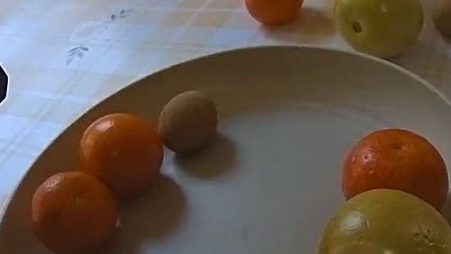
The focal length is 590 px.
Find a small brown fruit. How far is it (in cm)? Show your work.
Location: (189, 117)
Endpoints: (177, 94), (200, 150)
Size in pixels = √((200 - 177)² + (150 - 94)²) = 61 px
Actual size ≈ 2.7 cm
Depth = focal length · actual size / size in pixels = 590 · 2.7 / 61 = 26.1 cm
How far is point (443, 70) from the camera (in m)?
0.29
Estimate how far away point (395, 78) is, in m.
0.25
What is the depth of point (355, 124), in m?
0.26
